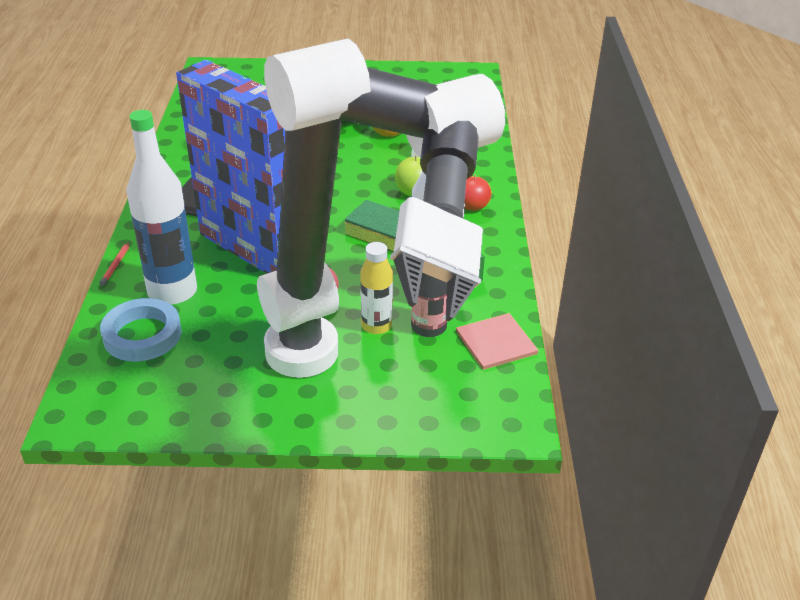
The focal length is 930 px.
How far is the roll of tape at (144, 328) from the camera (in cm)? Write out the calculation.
True span ≈ 10.8 cm
Edges: (103, 339), (179, 320)
Span in the image = √((179 − 103)² + (339 − 320)²) = 78 px
Depth = focal length × true span / span in the image = 930 × 10.8 / 78 = 128.8 cm
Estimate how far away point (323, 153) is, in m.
1.02
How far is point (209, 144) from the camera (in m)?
1.41
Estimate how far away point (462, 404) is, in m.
1.26
